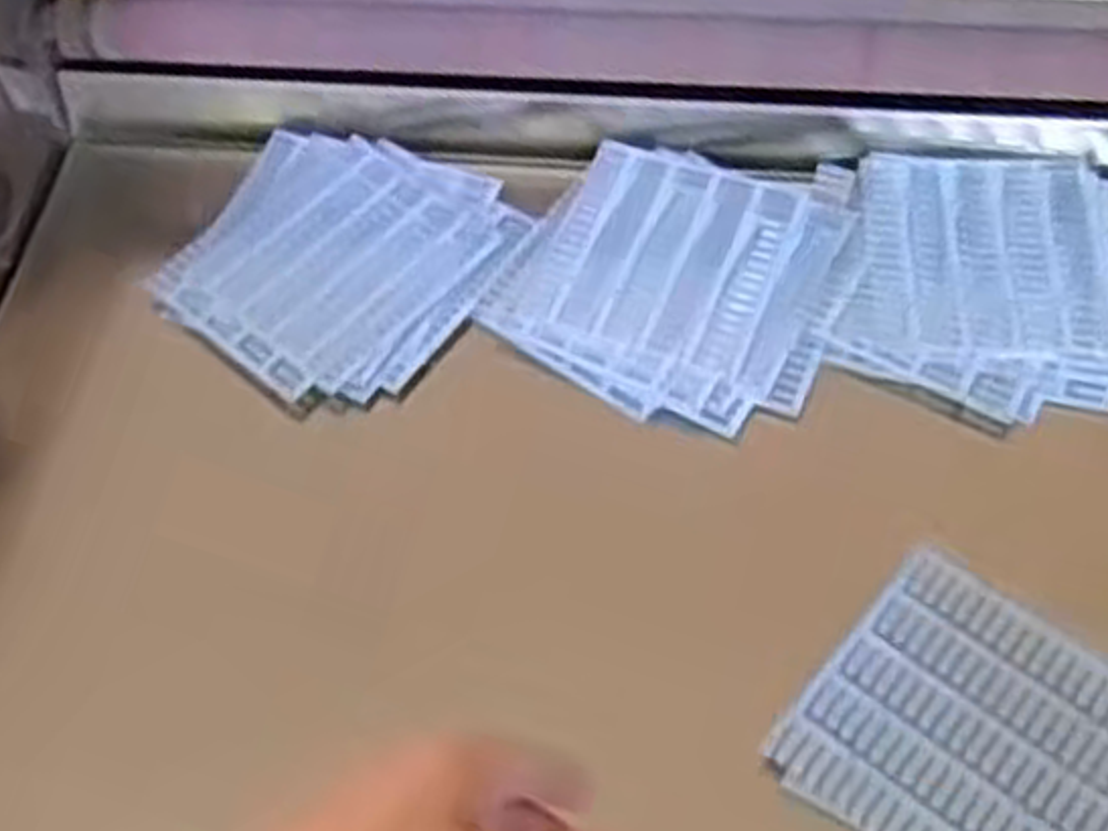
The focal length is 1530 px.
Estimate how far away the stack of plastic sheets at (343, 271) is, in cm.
71.0
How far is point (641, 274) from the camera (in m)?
0.689
